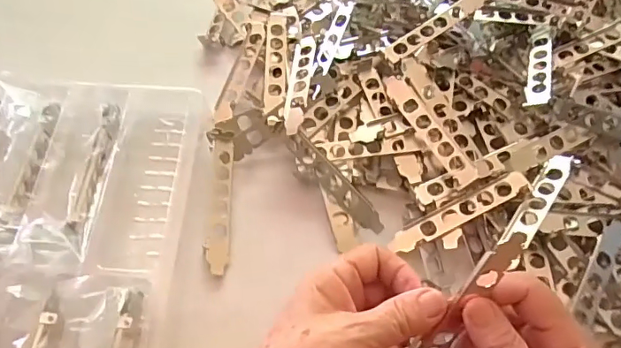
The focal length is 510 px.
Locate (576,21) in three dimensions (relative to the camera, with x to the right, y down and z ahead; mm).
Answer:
(254, -146, 490)

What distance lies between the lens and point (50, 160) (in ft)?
1.363

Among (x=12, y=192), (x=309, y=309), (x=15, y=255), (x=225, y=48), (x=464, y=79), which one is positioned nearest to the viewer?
(x=309, y=309)

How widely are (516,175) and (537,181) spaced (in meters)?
0.017

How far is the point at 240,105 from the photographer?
18.26 inches

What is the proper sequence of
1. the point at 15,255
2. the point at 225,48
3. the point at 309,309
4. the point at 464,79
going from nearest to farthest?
1. the point at 309,309
2. the point at 15,255
3. the point at 464,79
4. the point at 225,48

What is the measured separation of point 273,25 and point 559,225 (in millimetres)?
305

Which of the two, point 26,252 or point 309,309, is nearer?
point 309,309

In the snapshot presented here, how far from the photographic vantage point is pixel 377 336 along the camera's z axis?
292 mm

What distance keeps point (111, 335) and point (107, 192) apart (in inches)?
4.32

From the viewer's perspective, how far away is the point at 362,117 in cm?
45.1

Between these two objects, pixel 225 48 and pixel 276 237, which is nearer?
pixel 276 237

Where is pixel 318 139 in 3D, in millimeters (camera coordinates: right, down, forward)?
(7, -30, 441)

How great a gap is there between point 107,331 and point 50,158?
158mm

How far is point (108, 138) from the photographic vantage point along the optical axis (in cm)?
43.1

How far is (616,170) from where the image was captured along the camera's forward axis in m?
0.422

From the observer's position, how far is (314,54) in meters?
0.466

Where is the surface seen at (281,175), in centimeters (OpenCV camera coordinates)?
(-2.5, 0.1, 44.2)

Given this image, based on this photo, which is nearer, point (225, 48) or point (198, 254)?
point (198, 254)

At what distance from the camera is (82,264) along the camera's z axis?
0.355m

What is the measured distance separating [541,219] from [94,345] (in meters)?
0.328

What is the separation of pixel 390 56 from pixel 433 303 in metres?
0.238

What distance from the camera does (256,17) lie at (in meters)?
0.509
